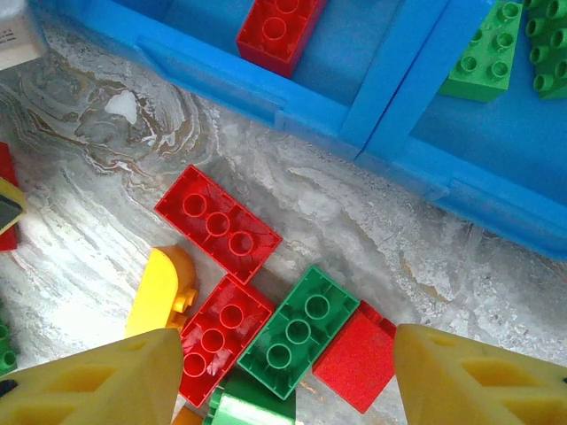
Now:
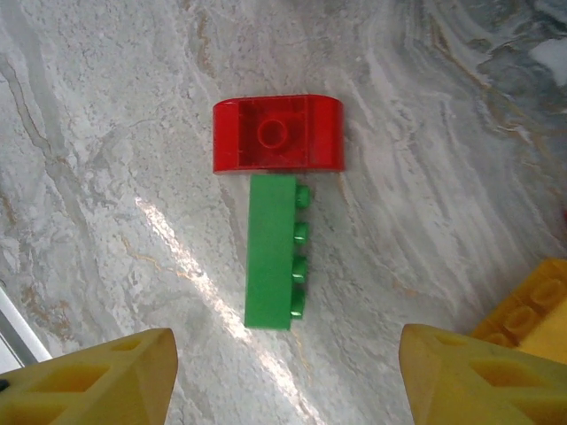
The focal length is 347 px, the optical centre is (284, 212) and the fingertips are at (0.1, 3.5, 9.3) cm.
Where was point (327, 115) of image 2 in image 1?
out of view
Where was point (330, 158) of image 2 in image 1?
out of view
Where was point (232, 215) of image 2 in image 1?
out of view
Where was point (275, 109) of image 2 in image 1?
out of view
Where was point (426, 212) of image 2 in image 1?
[81, 250]
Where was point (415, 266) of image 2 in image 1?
[90, 293]
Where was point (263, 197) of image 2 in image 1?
out of view
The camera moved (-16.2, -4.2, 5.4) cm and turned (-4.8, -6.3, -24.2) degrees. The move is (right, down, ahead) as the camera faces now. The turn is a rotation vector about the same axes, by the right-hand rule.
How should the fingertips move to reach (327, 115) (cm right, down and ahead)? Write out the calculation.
Same point in image 1: out of view, so can't triangulate
Depth ≈ 15.1 cm
Right of the camera = (x − centre x) × depth / focal length = (327 − 284) × 15.1 / 347 = 1.9 cm
Down from the camera = (y − centre y) × depth / focal length = (115 − 212) × 15.1 / 347 = -4.2 cm
From the fingertips = (right, down, depth) − fingertips = (1.9, -4.2, 15.1) − (0.1, 3.5, 9.3) = (1.8, -7.7, 5.8) cm
If I closed now, would that point be between the fingertips? no
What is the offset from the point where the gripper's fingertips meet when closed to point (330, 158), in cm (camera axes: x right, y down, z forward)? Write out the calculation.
Same point in image 1: out of view, so can't triangulate
Depth ≈ 15.2 cm
Right of the camera = (x − centre x) × depth / focal length = (330 − 284) × 15.2 / 347 = 2.0 cm
Down from the camera = (y − centre y) × depth / focal length = (158 − 212) × 15.2 / 347 = -2.4 cm
From the fingertips = (right, down, depth) − fingertips = (2.0, -2.4, 15.2) − (0.1, 3.5, 9.3) = (1.9, -5.9, 5.9) cm
If I closed now, would that point be between the fingertips? no
